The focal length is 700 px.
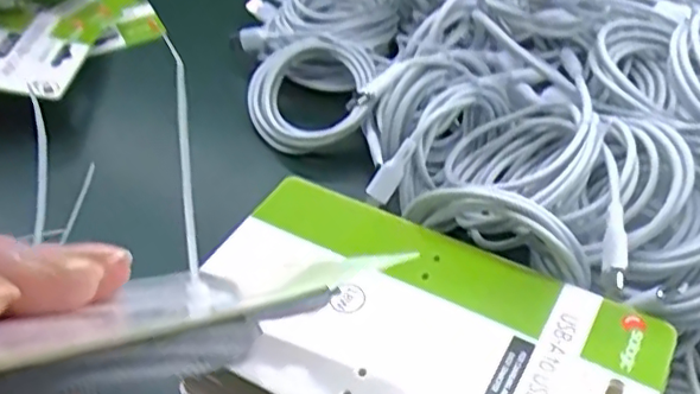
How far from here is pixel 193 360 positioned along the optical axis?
133mm

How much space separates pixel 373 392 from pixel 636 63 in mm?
237

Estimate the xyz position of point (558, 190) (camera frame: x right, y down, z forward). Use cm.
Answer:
(8.9, -0.3, 29.8)

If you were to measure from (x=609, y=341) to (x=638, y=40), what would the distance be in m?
0.190

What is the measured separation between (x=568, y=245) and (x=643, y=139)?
65mm

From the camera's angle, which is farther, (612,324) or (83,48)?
(83,48)

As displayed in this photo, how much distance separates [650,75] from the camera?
37.4cm

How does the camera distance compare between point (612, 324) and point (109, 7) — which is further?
point (109, 7)

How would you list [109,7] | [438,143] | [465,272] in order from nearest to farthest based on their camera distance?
1. [465,272]
2. [438,143]
3. [109,7]

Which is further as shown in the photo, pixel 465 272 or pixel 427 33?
pixel 427 33

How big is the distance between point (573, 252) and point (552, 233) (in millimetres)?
12

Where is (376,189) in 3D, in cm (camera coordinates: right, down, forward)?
(1.2, -0.3, 31.7)

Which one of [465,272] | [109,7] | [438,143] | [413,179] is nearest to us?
[465,272]

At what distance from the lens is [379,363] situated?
0.258 metres

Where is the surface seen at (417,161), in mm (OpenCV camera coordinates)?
(31, -16, 320)

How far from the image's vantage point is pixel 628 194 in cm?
29.4

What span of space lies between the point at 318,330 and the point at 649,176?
0.154m

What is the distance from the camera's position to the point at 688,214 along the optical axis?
0.966ft

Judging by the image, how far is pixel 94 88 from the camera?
0.439 m

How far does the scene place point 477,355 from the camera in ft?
0.839

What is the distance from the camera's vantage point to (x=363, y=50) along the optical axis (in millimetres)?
422

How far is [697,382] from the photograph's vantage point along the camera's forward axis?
0.288 meters

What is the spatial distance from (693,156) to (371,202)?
13.7 centimetres
